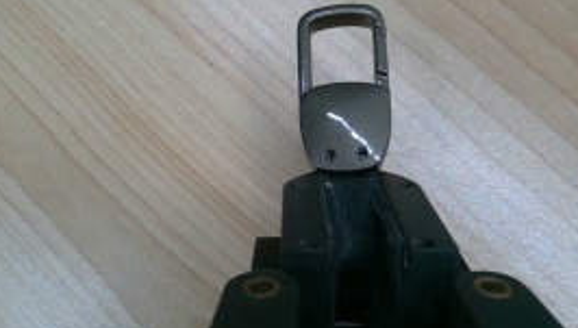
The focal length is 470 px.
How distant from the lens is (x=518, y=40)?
140mm

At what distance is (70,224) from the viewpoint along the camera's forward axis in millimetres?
141

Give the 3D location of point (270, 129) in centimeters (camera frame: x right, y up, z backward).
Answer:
(-0.5, 1.0, -14.1)

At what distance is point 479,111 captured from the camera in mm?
137

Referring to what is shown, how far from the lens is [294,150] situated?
0.139 meters

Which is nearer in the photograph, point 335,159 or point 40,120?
point 335,159

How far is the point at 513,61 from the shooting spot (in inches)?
5.48

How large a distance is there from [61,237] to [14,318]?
26 millimetres

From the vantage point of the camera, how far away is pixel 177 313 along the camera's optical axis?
13.3cm

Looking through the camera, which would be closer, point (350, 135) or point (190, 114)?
point (350, 135)

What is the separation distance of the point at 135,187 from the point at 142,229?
12mm

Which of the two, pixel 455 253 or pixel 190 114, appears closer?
pixel 455 253

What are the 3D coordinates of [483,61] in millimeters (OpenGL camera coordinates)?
(58, 30, -140)

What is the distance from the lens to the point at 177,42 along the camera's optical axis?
150 mm

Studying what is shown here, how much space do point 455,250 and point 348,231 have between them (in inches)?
0.85

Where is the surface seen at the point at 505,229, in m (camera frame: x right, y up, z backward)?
(0.061, -0.018, -0.130)

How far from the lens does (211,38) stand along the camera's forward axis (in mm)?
149

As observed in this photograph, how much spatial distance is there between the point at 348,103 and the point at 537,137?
0.255ft

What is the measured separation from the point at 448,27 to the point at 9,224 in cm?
14.4

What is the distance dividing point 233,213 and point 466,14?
0.093m

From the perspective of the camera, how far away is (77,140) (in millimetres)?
146
